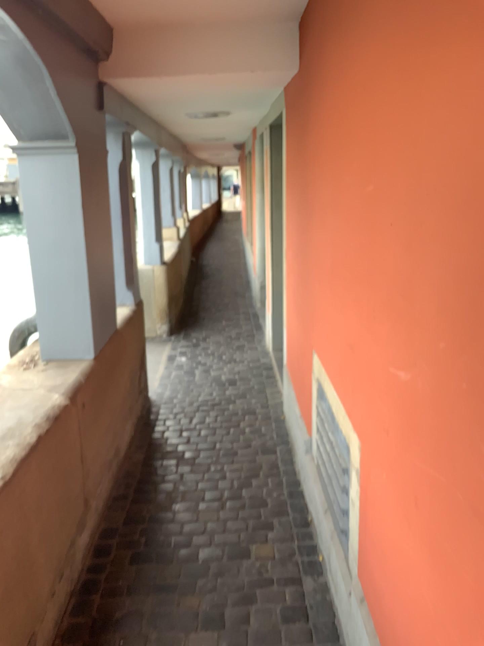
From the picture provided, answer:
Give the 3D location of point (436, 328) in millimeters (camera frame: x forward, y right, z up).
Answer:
(954, 344, -21)

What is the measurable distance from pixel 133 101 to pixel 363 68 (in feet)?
6.94

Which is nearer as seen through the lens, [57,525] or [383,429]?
[383,429]

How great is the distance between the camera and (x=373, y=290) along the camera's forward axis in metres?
1.42

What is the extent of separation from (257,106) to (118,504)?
2806 millimetres

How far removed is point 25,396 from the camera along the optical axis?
2.08m

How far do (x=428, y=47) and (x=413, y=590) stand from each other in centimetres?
107

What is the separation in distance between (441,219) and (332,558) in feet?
5.31

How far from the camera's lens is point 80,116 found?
7.48 feet

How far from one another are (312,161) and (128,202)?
1.56 m

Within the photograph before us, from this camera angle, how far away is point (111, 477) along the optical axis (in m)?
2.72

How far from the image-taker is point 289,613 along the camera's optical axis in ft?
6.31

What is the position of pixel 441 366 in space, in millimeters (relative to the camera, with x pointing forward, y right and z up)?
(934, 346, -86)

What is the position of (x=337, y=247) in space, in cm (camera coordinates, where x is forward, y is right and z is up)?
(188, 34, 24)

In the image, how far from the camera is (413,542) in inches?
44.3

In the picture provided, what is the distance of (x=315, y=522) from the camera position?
2.33m

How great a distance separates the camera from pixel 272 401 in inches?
152

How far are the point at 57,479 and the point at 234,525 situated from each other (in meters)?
0.89

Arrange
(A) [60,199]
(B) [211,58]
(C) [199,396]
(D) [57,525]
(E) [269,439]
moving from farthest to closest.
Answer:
(C) [199,396] > (E) [269,439] > (B) [211,58] > (A) [60,199] > (D) [57,525]

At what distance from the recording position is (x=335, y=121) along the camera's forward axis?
71.1 inches

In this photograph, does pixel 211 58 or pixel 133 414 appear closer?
pixel 211 58

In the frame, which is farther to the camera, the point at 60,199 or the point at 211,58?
the point at 211,58

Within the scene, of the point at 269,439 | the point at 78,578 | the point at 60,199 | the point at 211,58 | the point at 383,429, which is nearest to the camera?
the point at 383,429
